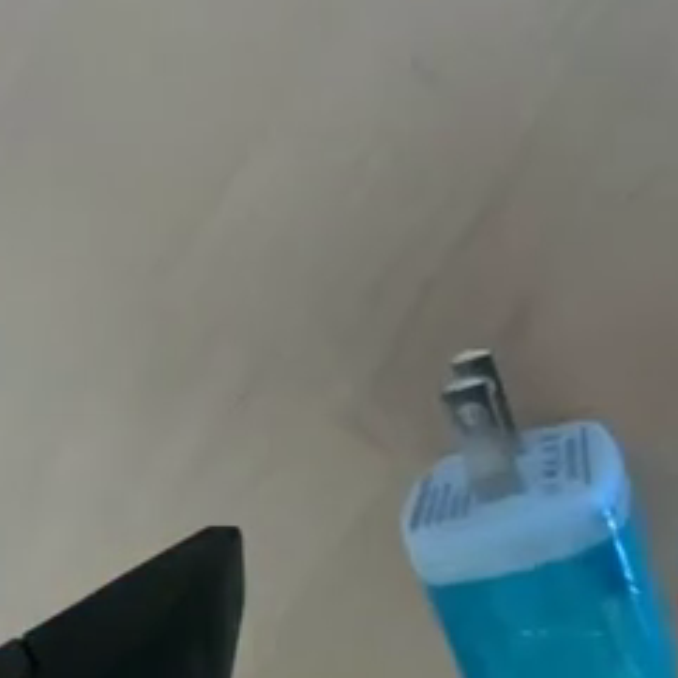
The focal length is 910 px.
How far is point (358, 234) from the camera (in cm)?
13.1
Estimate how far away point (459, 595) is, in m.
0.115
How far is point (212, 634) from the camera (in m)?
0.093
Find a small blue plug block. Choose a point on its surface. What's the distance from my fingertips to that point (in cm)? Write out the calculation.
Where the fingertips would meet: at (458, 570), depth: about 11.0 cm
Small blue plug block: at (547, 611), depth: about 11.4 cm
Ahead = object depth - fingertip depth = 11.4 - 11.0 = 0.4 cm
Right of the fingertips: about 1.2 cm
Down from the fingertips: about 0.6 cm
Total distance = sqrt(ahead^2 + right^2 + down^2) = sqrt(0.4^2 + 1.2^2 + 0.6^2) = 1.4 cm
